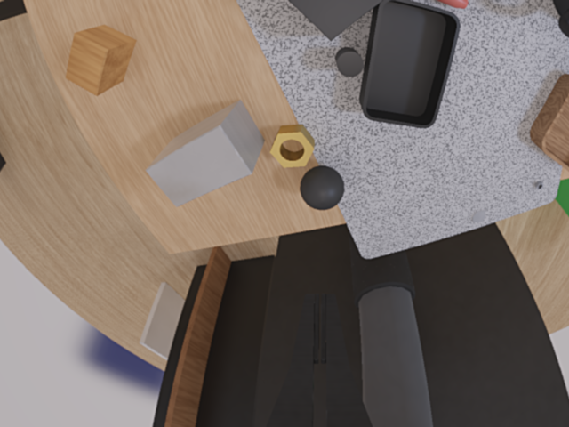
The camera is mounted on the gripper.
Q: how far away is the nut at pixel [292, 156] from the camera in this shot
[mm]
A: 235 millimetres
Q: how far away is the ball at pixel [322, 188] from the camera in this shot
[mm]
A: 221 millimetres
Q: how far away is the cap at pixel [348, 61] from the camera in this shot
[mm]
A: 159 millimetres
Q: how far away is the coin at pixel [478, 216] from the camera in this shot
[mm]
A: 260 millimetres
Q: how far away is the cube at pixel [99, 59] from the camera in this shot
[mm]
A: 155 millimetres
